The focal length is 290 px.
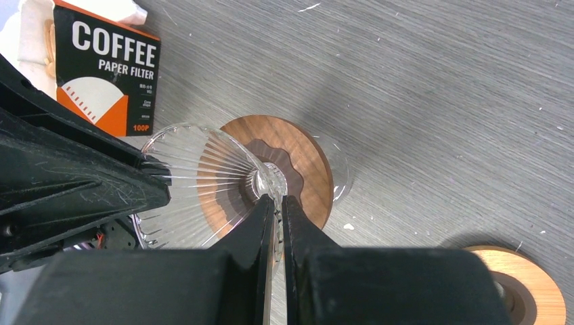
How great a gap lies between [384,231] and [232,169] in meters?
0.194

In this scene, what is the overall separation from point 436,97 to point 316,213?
184 millimetres

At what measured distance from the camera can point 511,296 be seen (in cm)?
25.9

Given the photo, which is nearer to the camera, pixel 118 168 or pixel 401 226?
pixel 118 168

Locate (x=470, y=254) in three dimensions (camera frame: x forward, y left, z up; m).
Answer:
(0.034, -0.022, -0.010)

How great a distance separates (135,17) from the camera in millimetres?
370

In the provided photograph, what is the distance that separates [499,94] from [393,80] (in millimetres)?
91

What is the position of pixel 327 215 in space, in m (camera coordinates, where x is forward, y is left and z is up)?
(0.180, -0.027, -0.030)

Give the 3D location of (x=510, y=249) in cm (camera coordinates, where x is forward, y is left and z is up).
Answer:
(25.5, -19.9, -7.3)

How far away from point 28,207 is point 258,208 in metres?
0.112

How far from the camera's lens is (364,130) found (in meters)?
0.305

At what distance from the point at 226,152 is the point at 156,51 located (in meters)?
0.291

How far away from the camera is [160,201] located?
0.164m

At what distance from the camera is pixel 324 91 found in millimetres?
316

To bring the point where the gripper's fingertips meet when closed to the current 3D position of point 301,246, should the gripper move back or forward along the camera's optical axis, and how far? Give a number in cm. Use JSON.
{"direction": "back", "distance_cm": 6.8}

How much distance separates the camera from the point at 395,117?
0.958 feet

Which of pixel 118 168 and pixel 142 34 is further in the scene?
pixel 142 34

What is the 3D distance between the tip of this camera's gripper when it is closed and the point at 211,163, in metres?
0.056

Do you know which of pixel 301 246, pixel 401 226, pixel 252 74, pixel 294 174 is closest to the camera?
pixel 301 246

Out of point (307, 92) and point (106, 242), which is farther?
point (106, 242)

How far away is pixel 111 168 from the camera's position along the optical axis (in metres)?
0.142

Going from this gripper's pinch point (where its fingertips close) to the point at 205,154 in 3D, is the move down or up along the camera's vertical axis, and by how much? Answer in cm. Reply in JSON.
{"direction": "up", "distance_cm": 2.5}

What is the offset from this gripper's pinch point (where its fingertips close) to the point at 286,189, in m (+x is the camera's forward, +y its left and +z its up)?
(0.037, -0.005, 0.003)

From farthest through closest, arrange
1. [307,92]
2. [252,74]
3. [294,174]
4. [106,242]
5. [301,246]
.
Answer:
[106,242] > [252,74] > [307,92] > [294,174] > [301,246]

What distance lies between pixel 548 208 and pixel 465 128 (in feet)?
0.317

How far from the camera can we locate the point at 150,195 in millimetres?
158

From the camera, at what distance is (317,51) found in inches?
12.38
